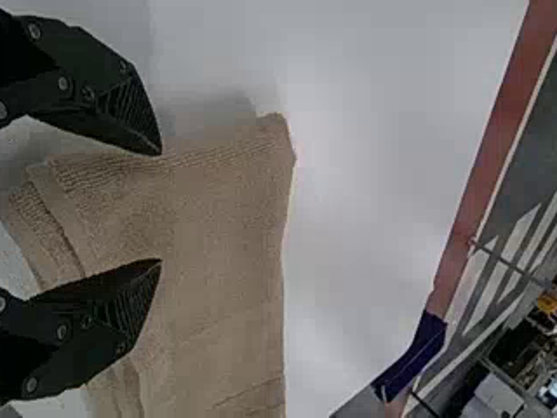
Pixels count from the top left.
**What's the z-distance of the point at (331, 239) from the camera? Reply in plain English.**
Roughly 0.42m from the viewpoint.

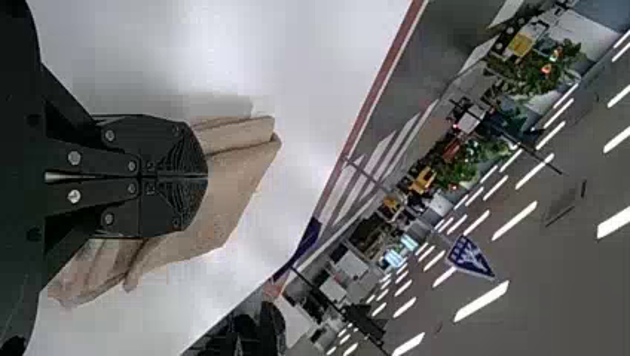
**What's the z-distance of the point at (98, 80) from the camera? Reply in plain English.**
Roughly 0.20m from the viewpoint.

